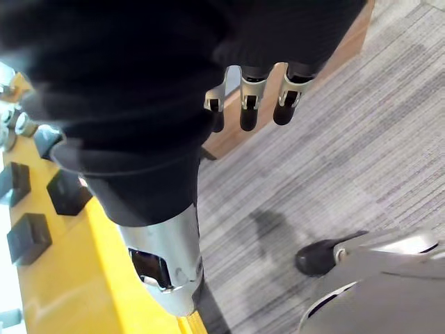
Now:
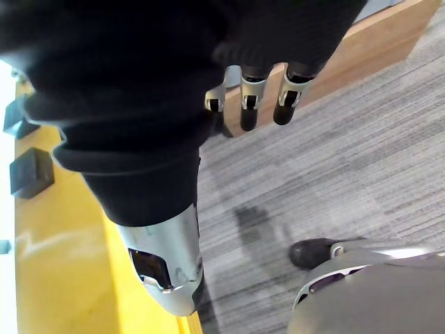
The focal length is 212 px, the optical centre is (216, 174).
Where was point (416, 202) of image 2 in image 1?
[404, 185]
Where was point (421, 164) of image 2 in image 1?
[399, 147]
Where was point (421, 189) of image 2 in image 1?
[406, 171]
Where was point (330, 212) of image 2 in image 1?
[325, 212]
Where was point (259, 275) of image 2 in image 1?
[271, 292]
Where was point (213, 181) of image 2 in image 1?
[207, 206]
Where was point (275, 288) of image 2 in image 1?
[290, 302]
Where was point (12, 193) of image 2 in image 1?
[13, 262]
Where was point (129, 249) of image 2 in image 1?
on the gripper
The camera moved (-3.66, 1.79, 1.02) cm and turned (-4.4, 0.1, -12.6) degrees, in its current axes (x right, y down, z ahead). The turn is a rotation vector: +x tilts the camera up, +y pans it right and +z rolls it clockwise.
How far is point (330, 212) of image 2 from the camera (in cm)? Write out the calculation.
Same point in image 1: (325, 212)
Lens distortion: small
Corrected for the turn = (325, 212) rotated by (4.4, -0.1, 12.6) degrees = (314, 218)
Disparity in x = 314 - 330 = -16 px
Pixels from centre = 314 - 216 = 98 px
Depth = (focal length × move right - pixels from centre × move ahead) / disparity = (212 × (-3.66) - 98 × 1.02) / (-16) = (-775.92 - 99.96) / (-16) = -875.88 / (-16) = 54.7 cm
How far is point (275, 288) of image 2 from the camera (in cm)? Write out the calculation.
Same point in image 1: (290, 302)
Lens distortion: small
Corrected for the turn = (290, 302) rotated by (4.4, -0.1, 12.6) degrees = (260, 293)
Disparity in x = 260 - 275 = -15 px
Pixels from centre = 260 - 216 = 44 px
Depth = (focal length × move right - pixels from centre × move ahead) / disparity = (212 × (-3.66) - 44 × 1.02) / (-15) = (-775.92 - 44.88) / (-15) = -820.8 / (-15) = 54.7 cm
